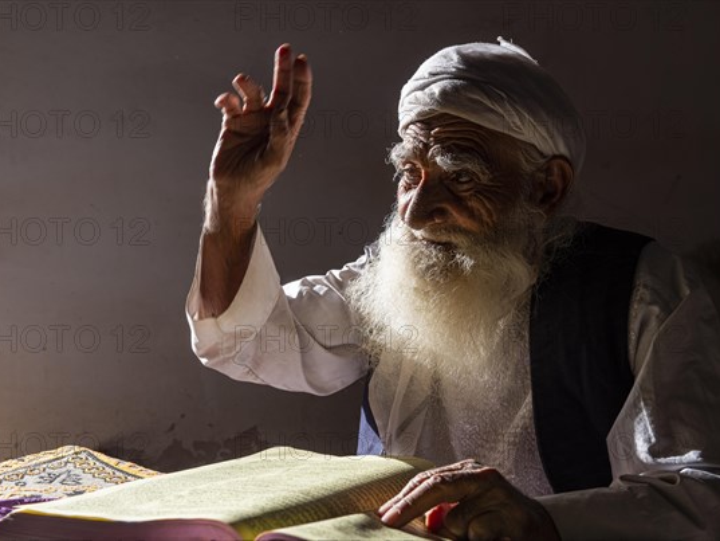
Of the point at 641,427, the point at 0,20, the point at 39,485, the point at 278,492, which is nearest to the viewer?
the point at 278,492

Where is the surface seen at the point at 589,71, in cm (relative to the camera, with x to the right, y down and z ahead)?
(99, -86, 476)

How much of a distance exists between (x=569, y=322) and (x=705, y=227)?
2.77 meters

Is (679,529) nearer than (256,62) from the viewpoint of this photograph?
Yes

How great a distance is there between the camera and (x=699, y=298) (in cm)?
217

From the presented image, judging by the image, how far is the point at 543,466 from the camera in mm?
2351

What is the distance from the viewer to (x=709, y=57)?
4.79 m

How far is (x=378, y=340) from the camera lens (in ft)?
8.84

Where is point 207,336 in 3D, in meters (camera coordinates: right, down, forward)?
(-0.36, 0.15, 2.59)

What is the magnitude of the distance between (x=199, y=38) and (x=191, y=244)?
34.3 inches

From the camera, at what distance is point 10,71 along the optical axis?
181 inches

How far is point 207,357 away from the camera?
2.66 meters

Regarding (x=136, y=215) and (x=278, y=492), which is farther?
(x=136, y=215)

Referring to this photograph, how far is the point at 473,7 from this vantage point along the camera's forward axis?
187 inches

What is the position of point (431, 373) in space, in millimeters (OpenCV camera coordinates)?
(170, 247, 2634)

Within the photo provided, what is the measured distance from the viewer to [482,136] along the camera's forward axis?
2.48 meters

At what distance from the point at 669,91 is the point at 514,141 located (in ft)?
8.27

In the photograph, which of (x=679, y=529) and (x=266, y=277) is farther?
(x=266, y=277)

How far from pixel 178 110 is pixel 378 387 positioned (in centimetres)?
235

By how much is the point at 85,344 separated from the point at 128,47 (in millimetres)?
1264

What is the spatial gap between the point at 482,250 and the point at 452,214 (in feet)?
0.34

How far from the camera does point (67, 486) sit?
2414 mm

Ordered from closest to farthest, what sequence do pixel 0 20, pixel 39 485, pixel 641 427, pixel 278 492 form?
1. pixel 278 492
2. pixel 641 427
3. pixel 39 485
4. pixel 0 20
